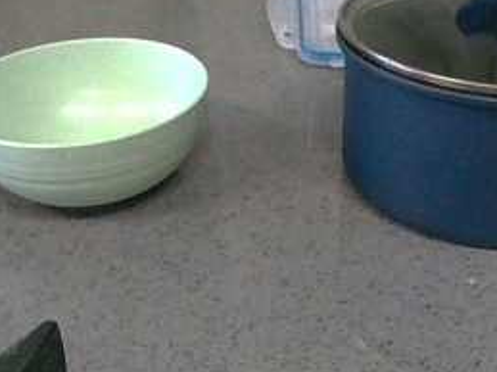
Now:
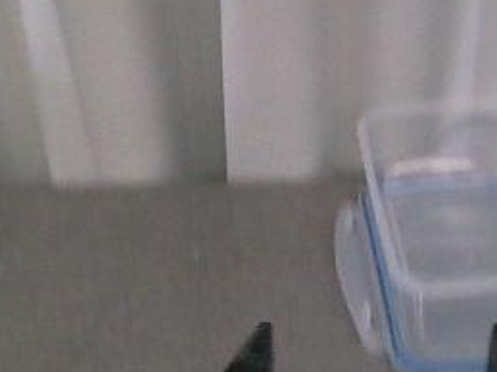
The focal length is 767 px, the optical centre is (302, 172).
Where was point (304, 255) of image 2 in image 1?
[244, 12]
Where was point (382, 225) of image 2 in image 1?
out of view
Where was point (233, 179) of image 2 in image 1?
out of view
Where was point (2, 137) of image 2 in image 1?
out of view
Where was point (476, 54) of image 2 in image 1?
out of view
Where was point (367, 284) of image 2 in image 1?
[290, 22]
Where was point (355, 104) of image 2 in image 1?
out of view
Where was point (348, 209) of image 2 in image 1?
out of view
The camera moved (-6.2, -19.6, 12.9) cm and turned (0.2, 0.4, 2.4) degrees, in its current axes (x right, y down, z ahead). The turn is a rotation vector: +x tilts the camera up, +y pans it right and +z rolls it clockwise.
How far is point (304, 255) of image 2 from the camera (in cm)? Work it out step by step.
Same point in image 1: (244, 12)
Lens distortion: small
With the camera's turn undone = (244, 12) rotated by (-0.2, -0.4, -2.4) degrees = (232, 17)
Parallax in y = 17 - 255 = -238 px
Pixels from centre = 17 - 172 = -155 px
Depth = (focal length * move down - pixels from centre * move ahead) / parallax = (767 * (-19.6) - (-155) * 12.9) / (-238) = (-15033.2 - (-1999.5)) / (-238) = -13033.7 / (-238) = 54.8 cm
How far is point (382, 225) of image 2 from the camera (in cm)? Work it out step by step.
Same point in image 1: out of view, so can't triangulate
Depth ≈ 45.7 cm
